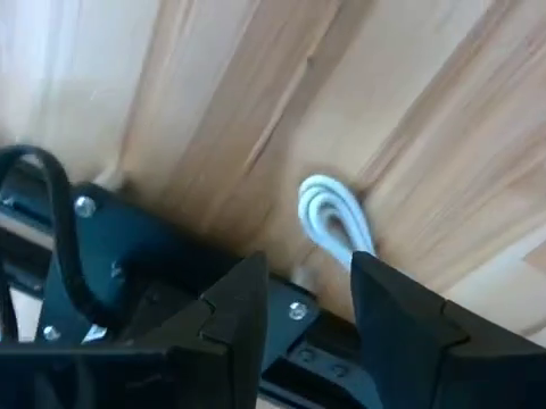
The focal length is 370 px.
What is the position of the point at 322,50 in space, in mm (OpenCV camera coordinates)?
(18, -57, 135)

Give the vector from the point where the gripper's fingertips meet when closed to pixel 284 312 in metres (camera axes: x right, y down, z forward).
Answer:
(-0.005, 0.031, 0.064)

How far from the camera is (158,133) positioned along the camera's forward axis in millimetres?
160

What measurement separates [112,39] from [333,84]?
0.286 feet

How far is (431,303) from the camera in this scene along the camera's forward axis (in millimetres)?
72

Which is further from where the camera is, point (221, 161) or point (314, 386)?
point (314, 386)

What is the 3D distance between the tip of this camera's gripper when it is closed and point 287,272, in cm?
8.4

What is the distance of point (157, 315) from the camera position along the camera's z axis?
15.5 cm

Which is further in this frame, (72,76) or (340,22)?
(72,76)

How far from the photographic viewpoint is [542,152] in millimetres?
145

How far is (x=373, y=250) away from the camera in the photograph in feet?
0.565

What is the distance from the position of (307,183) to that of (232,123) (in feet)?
0.133

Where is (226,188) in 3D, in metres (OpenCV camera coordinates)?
(-0.021, -0.008, 0.170)

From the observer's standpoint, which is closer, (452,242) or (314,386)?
(452,242)

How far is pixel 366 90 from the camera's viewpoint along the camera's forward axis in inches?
5.55

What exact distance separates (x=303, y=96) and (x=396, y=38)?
3.9 cm

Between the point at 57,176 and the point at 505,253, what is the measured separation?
19.9 centimetres

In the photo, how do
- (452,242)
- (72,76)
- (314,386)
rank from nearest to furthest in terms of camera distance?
1. (72,76)
2. (452,242)
3. (314,386)

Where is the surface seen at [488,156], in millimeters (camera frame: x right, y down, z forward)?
(88, -20, 149)

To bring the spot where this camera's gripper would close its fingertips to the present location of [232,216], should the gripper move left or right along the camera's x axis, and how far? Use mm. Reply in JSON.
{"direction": "left", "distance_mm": 30}

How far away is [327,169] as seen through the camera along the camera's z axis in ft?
0.524

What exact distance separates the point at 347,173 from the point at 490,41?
69 mm

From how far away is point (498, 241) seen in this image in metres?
0.169

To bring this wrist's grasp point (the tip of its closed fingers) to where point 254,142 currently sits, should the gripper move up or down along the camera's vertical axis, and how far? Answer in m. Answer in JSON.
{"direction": "up", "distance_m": 0.047}

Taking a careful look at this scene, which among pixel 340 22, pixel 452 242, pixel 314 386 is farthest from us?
pixel 314 386

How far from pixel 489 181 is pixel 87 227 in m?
0.174

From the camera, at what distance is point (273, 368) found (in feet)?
0.670
